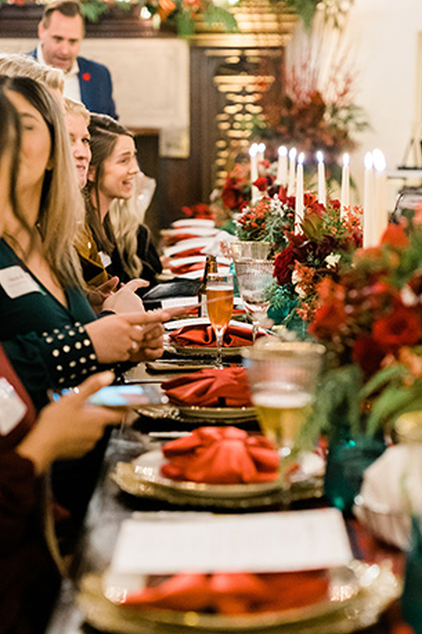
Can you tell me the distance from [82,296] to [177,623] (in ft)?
5.22

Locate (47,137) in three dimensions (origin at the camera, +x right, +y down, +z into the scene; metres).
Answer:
(-0.35, -0.39, 2.33)

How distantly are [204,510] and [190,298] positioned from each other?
6.90 ft

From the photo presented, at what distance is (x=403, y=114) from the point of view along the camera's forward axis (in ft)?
26.4

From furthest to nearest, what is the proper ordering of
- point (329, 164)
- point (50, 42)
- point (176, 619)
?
point (329, 164) > point (50, 42) > point (176, 619)

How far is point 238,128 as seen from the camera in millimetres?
8354

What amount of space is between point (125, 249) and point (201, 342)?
1694 millimetres

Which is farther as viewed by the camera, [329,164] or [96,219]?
[329,164]

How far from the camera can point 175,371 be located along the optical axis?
2.35 metres

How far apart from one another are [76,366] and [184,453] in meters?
0.69

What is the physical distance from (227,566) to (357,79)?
7444 mm

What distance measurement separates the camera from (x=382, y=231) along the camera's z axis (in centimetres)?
149

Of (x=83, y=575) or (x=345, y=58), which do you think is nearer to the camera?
(x=83, y=575)

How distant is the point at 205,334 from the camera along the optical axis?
2.61 meters

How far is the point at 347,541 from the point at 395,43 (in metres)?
7.30

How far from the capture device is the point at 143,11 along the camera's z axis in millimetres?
8099

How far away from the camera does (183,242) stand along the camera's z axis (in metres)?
4.93

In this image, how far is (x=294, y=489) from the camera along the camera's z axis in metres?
1.35

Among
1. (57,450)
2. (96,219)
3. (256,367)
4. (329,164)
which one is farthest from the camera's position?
(329,164)

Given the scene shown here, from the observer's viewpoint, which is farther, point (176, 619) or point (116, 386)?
point (116, 386)

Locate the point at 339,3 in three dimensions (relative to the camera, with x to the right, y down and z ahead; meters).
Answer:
(0.96, -2.33, 8.02)

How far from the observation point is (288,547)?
3.52 ft

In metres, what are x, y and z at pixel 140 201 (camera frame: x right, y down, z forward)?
(-0.36, -0.59, 5.48)
